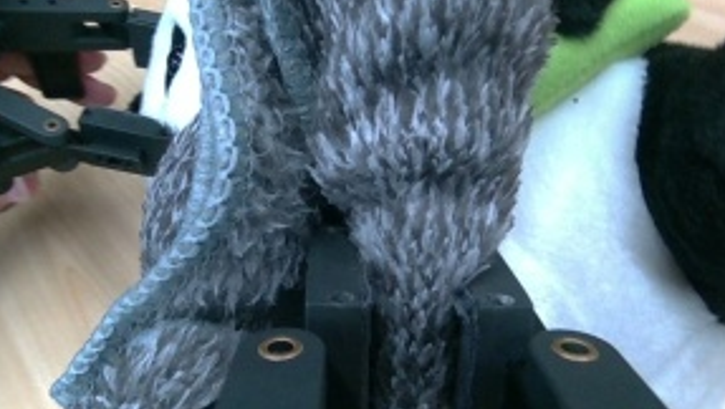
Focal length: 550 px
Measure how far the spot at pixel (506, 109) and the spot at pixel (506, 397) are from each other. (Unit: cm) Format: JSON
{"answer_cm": 4.1}
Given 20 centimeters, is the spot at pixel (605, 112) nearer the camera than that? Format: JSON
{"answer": true}
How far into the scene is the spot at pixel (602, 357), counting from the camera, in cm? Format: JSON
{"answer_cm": 6.9}
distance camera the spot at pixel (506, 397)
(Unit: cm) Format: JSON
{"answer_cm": 7.6}
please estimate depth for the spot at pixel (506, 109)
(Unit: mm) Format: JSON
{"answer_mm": 82}
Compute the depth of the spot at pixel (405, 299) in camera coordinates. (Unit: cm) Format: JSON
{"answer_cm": 8.0}
